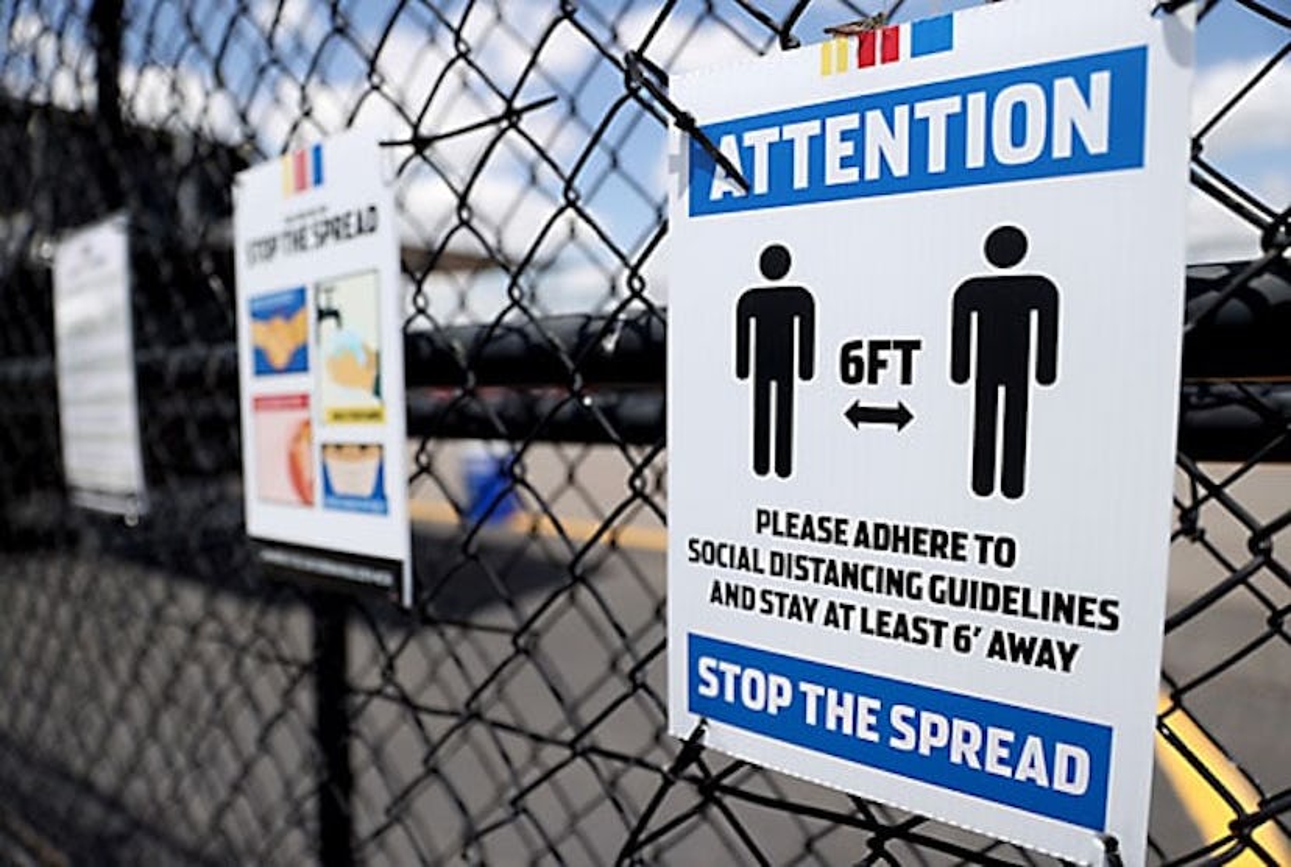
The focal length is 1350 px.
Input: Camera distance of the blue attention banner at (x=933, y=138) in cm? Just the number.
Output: 114
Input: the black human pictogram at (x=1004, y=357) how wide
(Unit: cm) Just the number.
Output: 9
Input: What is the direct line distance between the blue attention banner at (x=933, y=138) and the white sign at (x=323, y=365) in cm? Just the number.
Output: 89
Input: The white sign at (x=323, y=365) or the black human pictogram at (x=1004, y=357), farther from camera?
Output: white sign
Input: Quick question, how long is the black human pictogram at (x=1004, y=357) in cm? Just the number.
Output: 22
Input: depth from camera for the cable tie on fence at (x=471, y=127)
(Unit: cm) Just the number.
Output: 156
